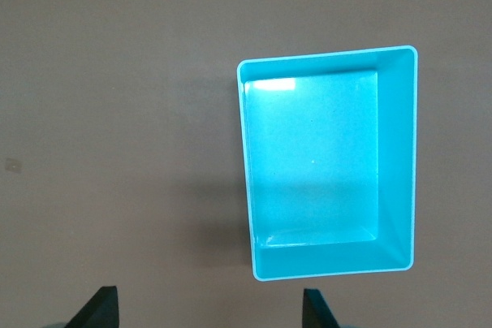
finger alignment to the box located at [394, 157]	Right: 26.3 centimeters / up: 6.0 centimeters.
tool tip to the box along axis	33.0 centimeters.
